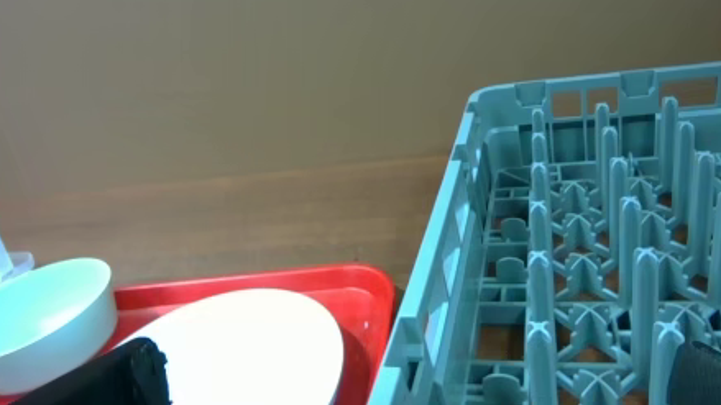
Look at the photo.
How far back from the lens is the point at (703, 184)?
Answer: Approx. 31.7 centimeters.
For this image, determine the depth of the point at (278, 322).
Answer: Approx. 40.0 centimeters.
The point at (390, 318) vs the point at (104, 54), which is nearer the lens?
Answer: The point at (390, 318).
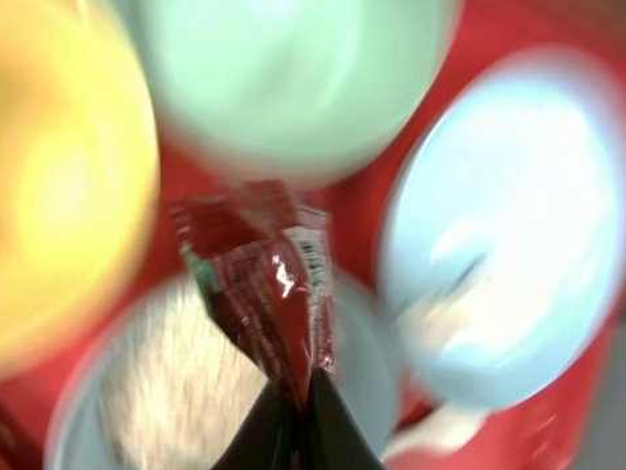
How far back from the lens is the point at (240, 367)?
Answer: Approx. 18.0 centimeters.
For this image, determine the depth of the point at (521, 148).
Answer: Approx. 23.1 centimeters.
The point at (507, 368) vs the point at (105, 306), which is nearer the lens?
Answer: The point at (105, 306).
